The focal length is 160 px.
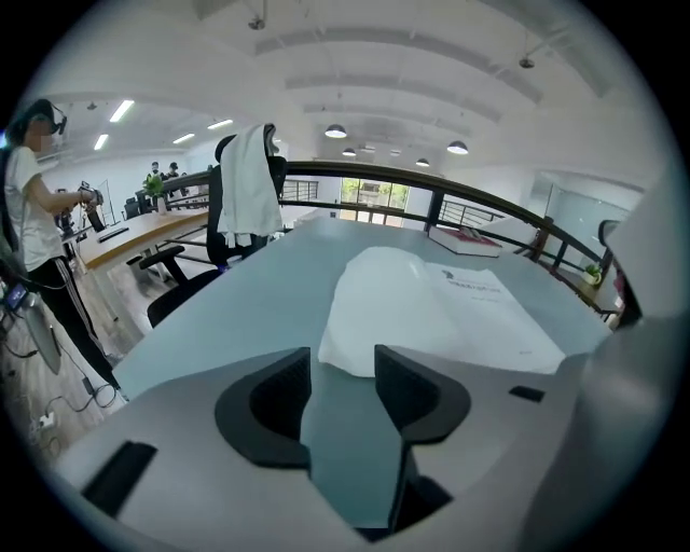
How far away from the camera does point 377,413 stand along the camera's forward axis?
0.339ft

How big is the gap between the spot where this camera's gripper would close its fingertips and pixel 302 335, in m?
0.082

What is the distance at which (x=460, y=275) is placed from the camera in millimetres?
305

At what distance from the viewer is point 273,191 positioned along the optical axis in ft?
1.853

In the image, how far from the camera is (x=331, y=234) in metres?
0.506

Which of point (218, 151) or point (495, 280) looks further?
point (218, 151)

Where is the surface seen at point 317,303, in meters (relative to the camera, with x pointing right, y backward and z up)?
(-0.037, -0.221, -0.045)

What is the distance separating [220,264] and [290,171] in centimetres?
63.2

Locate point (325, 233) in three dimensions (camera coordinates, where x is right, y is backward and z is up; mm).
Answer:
(-61, -512, 121)

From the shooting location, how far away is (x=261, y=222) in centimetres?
59.8

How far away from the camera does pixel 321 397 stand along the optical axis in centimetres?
11.2

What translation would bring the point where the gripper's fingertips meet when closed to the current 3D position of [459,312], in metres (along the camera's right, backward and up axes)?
(0.160, -0.093, -0.006)

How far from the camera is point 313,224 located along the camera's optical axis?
604 millimetres

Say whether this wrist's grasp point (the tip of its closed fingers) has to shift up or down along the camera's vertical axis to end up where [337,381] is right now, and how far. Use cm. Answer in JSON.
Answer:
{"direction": "down", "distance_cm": 4.3}

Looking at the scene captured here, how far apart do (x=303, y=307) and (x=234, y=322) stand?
0.089 metres

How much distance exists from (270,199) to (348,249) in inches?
16.14

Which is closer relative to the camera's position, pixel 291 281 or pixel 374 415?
pixel 374 415

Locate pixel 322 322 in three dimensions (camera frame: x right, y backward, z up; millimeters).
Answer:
(-26, -190, -63)

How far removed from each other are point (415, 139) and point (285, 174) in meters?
6.473

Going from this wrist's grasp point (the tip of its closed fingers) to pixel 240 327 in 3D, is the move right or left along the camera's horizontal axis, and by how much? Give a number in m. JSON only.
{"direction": "left", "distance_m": 0.129}

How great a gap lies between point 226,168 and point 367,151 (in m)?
6.266

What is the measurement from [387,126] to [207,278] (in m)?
6.322

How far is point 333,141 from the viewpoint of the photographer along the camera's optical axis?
5.042 m

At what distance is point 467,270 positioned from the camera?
32.9 cm

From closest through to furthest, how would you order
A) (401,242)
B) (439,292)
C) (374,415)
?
(374,415)
(439,292)
(401,242)

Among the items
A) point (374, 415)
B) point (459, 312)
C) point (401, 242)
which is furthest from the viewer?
point (401, 242)

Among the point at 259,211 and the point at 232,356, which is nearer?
the point at 232,356
